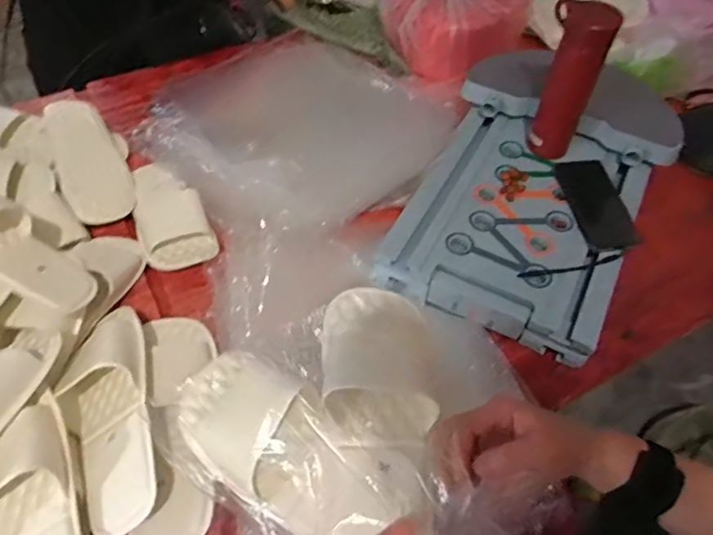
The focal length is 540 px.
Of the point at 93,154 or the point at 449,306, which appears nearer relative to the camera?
the point at 449,306

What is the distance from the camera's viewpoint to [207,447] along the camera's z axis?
1.518 feet

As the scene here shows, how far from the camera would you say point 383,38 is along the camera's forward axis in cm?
116.6

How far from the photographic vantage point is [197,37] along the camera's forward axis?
1.286 m

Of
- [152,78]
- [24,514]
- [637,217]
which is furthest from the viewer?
[152,78]

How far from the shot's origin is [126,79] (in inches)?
44.21

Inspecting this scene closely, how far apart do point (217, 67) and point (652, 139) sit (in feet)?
2.682

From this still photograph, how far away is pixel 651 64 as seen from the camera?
102.2 cm

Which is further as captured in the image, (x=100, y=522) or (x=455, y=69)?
(x=455, y=69)

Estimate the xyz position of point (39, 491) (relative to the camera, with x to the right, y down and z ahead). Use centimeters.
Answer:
(-30.7, 21.6, 52.5)

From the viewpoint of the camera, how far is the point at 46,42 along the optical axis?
3.773ft

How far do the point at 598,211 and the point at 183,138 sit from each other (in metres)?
0.676

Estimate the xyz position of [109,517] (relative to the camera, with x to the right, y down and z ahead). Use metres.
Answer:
(-0.241, 0.244, 0.531)

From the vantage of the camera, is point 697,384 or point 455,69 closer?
point 455,69

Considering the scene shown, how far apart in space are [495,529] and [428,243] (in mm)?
417

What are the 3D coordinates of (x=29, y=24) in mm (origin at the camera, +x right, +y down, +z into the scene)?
(-683, -507, 1136)

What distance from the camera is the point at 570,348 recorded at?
2.279ft

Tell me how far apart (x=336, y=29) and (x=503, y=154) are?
22.61 inches

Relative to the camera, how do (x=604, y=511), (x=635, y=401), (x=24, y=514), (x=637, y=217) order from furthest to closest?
1. (x=635, y=401)
2. (x=637, y=217)
3. (x=24, y=514)
4. (x=604, y=511)

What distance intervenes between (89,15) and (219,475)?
1.114m

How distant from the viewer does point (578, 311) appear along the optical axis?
2.305 feet

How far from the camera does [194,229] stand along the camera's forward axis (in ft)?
2.653

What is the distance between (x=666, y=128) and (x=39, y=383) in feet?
3.023
